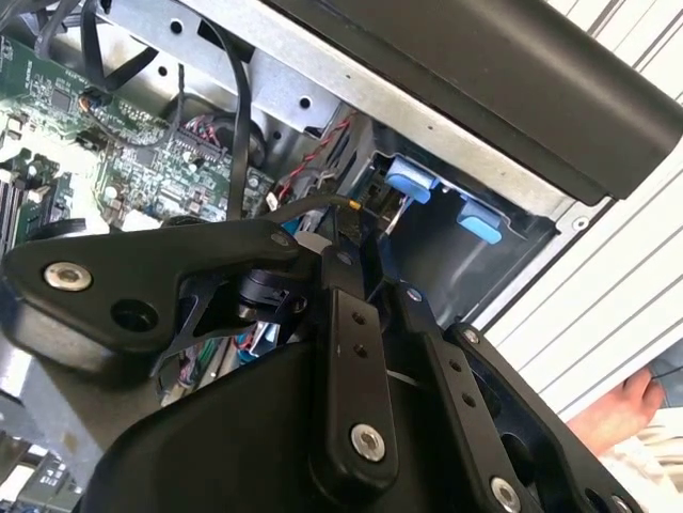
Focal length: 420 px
* **the point at <612, 48> rearward offset from the point at <193, 459>:** 20.5 cm
* **the point at <648, 405> rearward offset from the point at <524, 104>:** 43.4 cm
* **sensor-to-point at <316, 238> distance:** 12.8 cm
